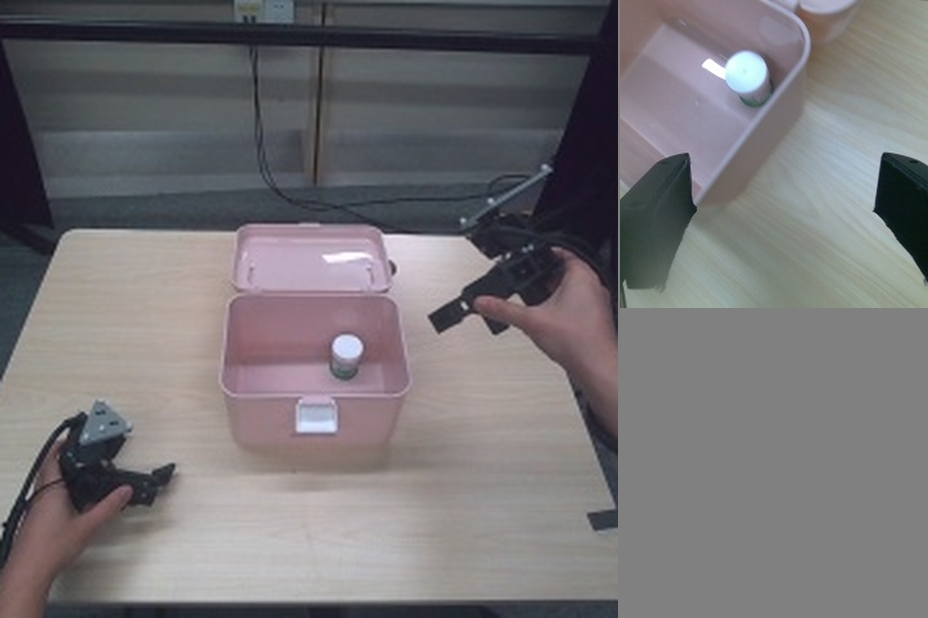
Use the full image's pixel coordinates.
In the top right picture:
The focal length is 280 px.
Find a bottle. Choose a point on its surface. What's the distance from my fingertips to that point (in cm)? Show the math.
Where the fingertips would meet: pixel (781, 170), depth ≈ 11.2 cm
Bottle: pixel (749, 77), depth ≈ 25.4 cm
Ahead = object depth - fingertip depth = 25.4 - 11.2 = 14.2 cm
Right of the fingertips ≈ -1.8 cm
Down from the fingertips ≈ -7.6 cm
Total distance = √(ahead² + right² + down²) = √(14.2² + (-1.8)² + (-7.6)²) = 16.2 cm
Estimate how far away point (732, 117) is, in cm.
31.3
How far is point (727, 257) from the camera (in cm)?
29.3
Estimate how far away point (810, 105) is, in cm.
30.2
